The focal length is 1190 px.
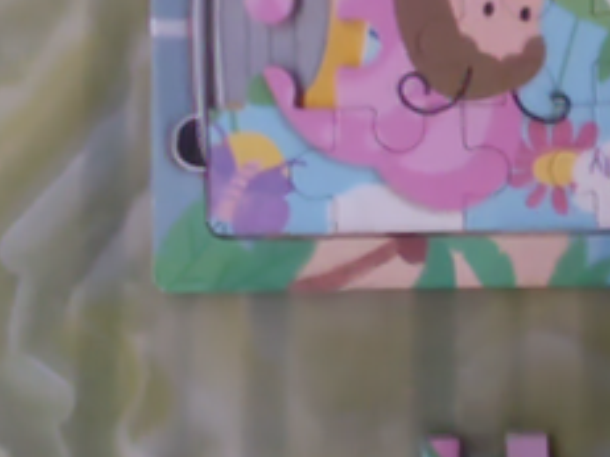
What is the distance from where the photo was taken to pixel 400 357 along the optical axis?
28.5 cm

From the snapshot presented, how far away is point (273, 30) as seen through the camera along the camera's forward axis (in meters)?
0.29

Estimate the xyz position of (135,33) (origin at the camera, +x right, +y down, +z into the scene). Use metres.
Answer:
(-0.040, -0.047, 0.297)

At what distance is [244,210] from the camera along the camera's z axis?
11.35 inches

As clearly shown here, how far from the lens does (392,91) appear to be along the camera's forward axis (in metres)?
0.28

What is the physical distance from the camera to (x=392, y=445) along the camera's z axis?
0.28 m

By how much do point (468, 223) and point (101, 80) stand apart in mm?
95

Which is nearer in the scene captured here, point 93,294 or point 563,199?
point 563,199

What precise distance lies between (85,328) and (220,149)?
54mm

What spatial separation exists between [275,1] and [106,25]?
0.137 ft

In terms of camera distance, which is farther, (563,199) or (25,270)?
(25,270)

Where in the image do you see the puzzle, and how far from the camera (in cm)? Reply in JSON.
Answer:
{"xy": [460, 1], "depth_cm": 27.8}

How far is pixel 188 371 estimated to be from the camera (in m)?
0.29

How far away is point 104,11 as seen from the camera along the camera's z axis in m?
0.30

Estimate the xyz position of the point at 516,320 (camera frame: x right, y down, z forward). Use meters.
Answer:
(0.050, 0.022, 0.280)

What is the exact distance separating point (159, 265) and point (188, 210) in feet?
0.05

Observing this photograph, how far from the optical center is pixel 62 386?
299 millimetres
